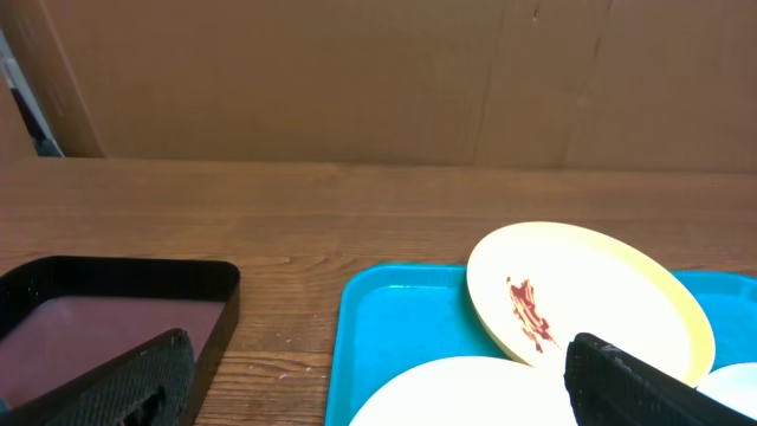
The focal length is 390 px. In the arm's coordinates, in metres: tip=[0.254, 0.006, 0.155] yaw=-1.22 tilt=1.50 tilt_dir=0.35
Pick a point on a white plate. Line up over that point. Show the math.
White plate: pixel (461, 397)
Spot straight below the gripper: below the image
Offset right in the image: about 0.062 m
Offset up in the image: about 0.098 m
Image right, in the arm's axes = (cos(yaw), sin(yaw)) = (cos(-1.22), sin(-1.22)) = (0.344, -0.939)
Image up, in the arm's axes = (-sin(yaw), cos(yaw)) = (0.939, 0.344)
Move = offset right * image right + offset up * image up = 0.062 * (0.344, -0.939) + 0.098 * (0.939, 0.344) = (0.113, -0.025) m
Goal = tip + move = (0.254, 0.006) + (0.113, -0.025) = (0.367, -0.019) m
Distance to move = sqrt(0.113^2 + (-0.025)^2) = 0.116 m
Already lined up (within 0.02 m)? 0.116 >= 0.02, so no
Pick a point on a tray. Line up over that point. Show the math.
Tray: pixel (396, 314)
Spot straight below the gripper: below the image
Offset right in the image: about 0.021 m
Offset up in the image: about 0.179 m
Image right, in the arm's axes = (cos(yaw), sin(yaw)) = (cos(-1.22), sin(-1.22)) = (0.344, -0.939)
Image up, in the arm's axes = (-sin(yaw), cos(yaw)) = (0.939, 0.344)
Move = offset right * image right + offset up * image up = 0.021 * (0.344, -0.939) + 0.179 * (0.939, 0.344) = (0.175, 0.042) m
Goal = tip + move = (0.254, 0.006) + (0.175, 0.042) = (0.429, 0.048) m
Distance to move = sqrt(0.175^2 + 0.042^2) = 0.180 m
Already lined up (within 0.02 m)? 0.180 >= 0.02, so no
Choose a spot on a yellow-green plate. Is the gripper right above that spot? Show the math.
Yellow-green plate: pixel (603, 290)
Spot straight below the gripper: below the image
Offset right in the image: about 0.209 m
Offset up in the image: about 0.202 m
Image right, in the arm's axes = (cos(yaw), sin(yaw)) = (cos(-1.22), sin(-1.22)) = (0.344, -0.939)
Image up, in the arm's axes = (-sin(yaw), cos(yaw)) = (0.939, 0.344)
Move = offset right * image right + offset up * image up = 0.209 * (0.344, -0.939) + 0.202 * (0.939, 0.344) = (0.262, -0.127) m
Goal = tip + move = (0.254, 0.006) + (0.262, -0.127) = (0.516, -0.121) m
Distance to move = sqrt(0.262^2 + (-0.127)^2) = 0.291 m
Lined up (within 0.02 m)? 0.291 >= 0.02, so no
